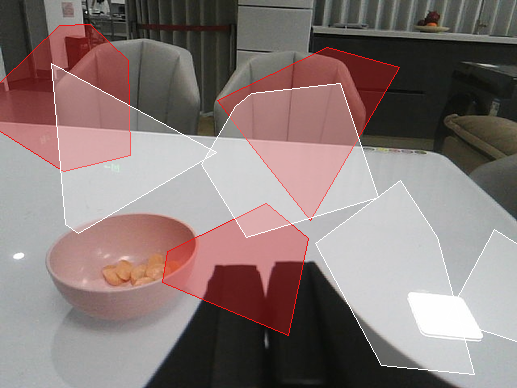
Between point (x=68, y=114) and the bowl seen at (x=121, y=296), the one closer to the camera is the bowl seen at (x=121, y=296).
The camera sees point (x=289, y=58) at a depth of 51.9 inches.
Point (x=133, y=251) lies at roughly 17.2 inches from the camera.
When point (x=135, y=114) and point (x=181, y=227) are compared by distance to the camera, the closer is point (x=181, y=227).
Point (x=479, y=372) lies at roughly 13.2 inches from the camera.
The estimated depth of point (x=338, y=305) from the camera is 3.6 inches.
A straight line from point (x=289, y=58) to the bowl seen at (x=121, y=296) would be 44.9 inches long.
